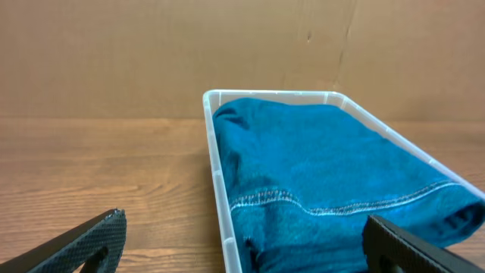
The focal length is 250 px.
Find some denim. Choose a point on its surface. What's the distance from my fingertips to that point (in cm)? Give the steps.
Where the fingertips would meet: at (241, 224), depth: about 9.5 cm
Denim: at (326, 167), depth: about 29.3 cm
Ahead = object depth - fingertip depth = 29.3 - 9.5 = 19.8 cm
Right of the fingertips: about 9.9 cm
Down from the fingertips: about 0.2 cm
Distance = sqrt(ahead^2 + right^2 + down^2) = sqrt(19.8^2 + 9.9^2 + 0.2^2) = 22.1 cm
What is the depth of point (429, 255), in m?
0.064
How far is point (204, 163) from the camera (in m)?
0.481
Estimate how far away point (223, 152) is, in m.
0.274
